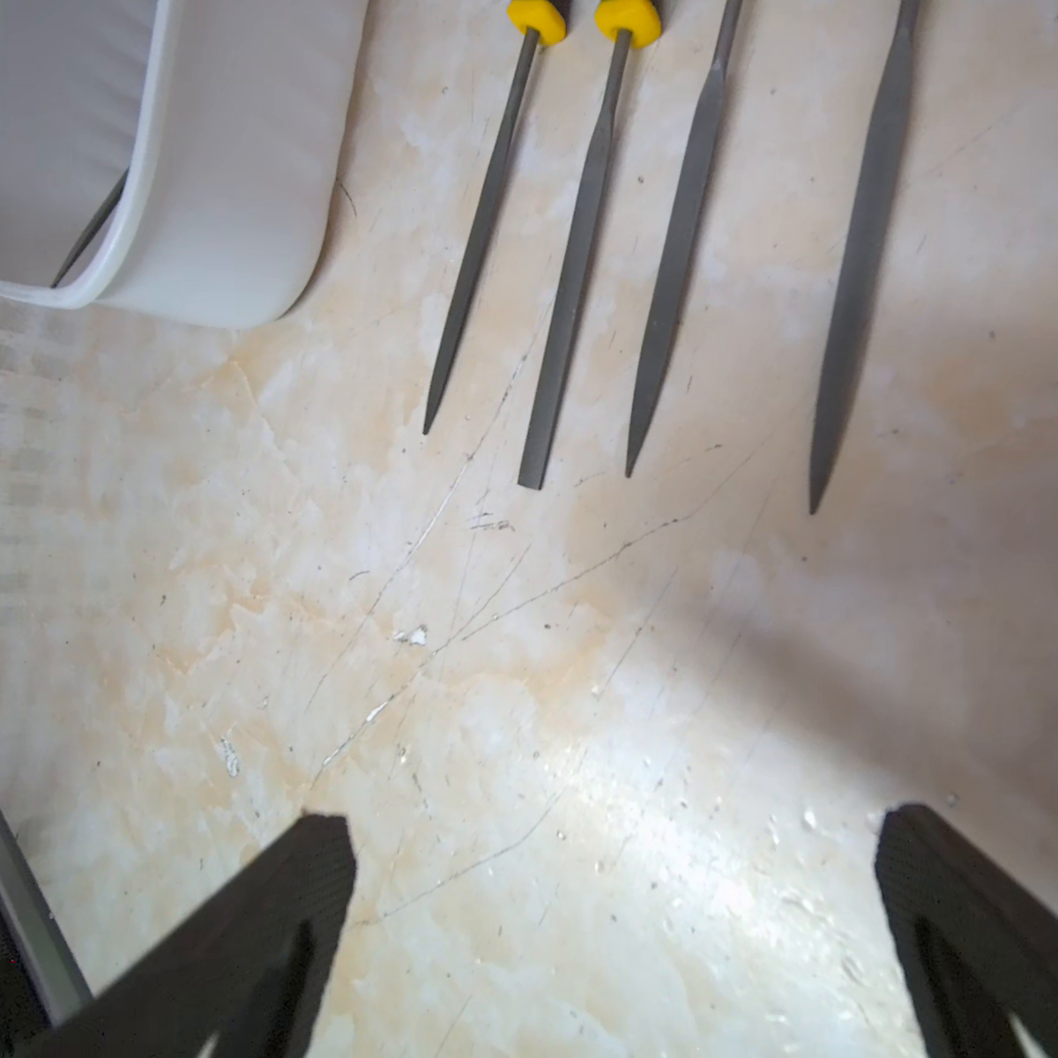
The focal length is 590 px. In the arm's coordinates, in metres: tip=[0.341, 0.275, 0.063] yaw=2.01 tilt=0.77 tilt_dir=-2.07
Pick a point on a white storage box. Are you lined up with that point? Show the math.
White storage box: pixel (192, 97)
Spot straight below the gripper: (718, 780)
Offset right in the picture ≈ -0.130 m
Offset up in the picture ≈ 0.170 m
Picture right, in the arm's axes = (cos(yaw), sin(yaw)) = (cos(2.01), sin(2.01)) = (-0.425, 0.905)
Picture up, in the arm's axes = (-sin(yaw), cos(yaw)) = (-0.905, -0.425)
Move = offset right × picture right + offset up × picture up = -0.130 × (-0.425, 0.905) + 0.170 × (-0.905, -0.425) = (-0.099, -0.190) m
Goal = tip + move = (0.341, 0.275) + (-0.099, -0.190) = (0.242, 0.085) m
Distance to move = √((-0.099)² + (-0.190)²) = 0.214 m
Lined up (within 0.02 m)? 0.214 ≥ 0.02, so no
